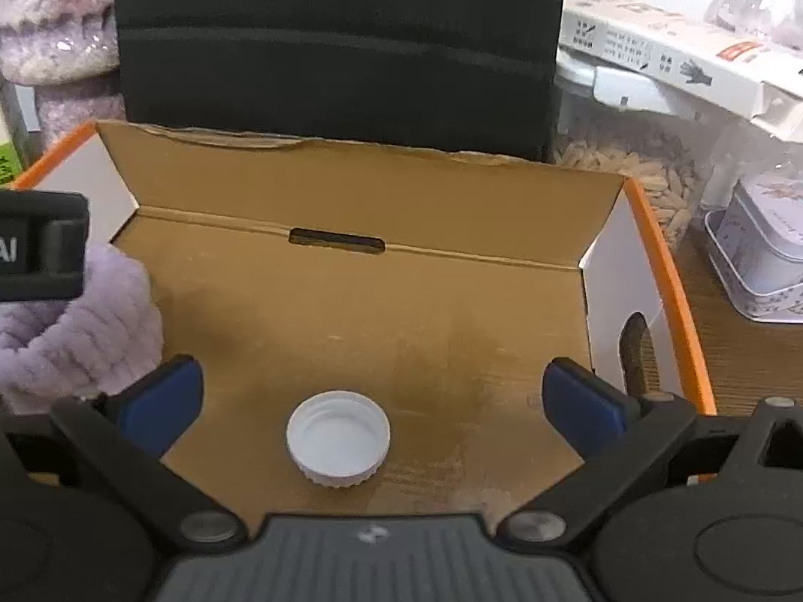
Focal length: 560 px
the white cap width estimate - 4.2 centimetres
